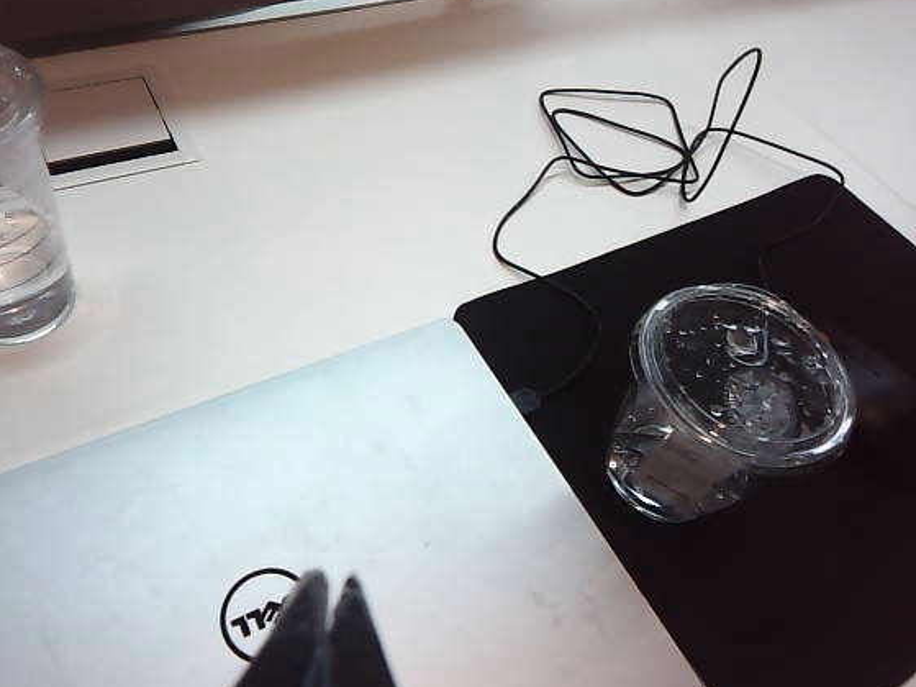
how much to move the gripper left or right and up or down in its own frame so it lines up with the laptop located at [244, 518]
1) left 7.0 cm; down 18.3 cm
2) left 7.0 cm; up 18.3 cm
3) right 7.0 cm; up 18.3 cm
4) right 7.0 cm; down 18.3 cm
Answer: 1) left 7.0 cm; down 18.3 cm
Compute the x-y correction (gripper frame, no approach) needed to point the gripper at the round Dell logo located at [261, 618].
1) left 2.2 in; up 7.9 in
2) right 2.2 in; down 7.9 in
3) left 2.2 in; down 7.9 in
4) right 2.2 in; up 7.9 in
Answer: 3) left 2.2 in; down 7.9 in
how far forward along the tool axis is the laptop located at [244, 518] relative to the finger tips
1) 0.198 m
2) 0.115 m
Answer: 1) 0.198 m
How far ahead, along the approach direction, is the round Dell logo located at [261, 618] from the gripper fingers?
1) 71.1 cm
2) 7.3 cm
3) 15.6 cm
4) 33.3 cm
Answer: 3) 15.6 cm
